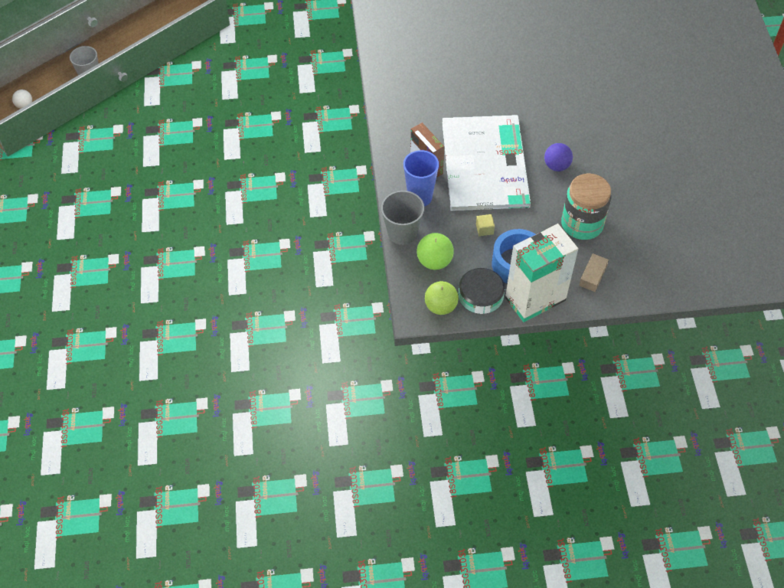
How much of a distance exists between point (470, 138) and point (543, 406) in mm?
833

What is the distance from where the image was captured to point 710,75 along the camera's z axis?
236.1 cm

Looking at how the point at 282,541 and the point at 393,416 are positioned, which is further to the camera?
the point at 393,416

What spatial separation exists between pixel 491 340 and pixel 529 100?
0.773 meters

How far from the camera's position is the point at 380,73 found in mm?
2368

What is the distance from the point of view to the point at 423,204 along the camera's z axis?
2077mm

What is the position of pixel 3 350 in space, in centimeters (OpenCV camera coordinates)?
(-101.8, 14.7, 287.5)

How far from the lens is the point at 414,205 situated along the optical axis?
6.914ft

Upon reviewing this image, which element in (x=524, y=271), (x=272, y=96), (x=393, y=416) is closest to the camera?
(x=524, y=271)

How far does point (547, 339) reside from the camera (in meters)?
2.885

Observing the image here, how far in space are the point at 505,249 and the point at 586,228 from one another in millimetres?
159

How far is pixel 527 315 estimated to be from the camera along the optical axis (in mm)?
2018

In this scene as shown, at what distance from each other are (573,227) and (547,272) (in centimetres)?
21.9

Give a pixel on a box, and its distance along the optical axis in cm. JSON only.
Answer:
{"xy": [593, 272], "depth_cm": 206.1}

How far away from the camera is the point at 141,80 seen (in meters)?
3.383

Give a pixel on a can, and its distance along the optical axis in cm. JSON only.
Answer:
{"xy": [481, 290], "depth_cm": 202.8}

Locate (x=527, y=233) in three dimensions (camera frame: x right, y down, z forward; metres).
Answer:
(0.256, -0.114, 2.080)

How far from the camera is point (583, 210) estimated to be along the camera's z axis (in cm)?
205.2

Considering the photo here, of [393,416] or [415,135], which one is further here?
[393,416]
